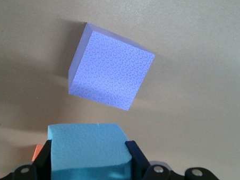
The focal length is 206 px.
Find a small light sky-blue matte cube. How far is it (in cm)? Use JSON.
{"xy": [89, 157], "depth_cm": 13.2}
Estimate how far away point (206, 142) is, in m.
0.304
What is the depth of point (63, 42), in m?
0.216
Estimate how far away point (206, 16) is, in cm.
23.2
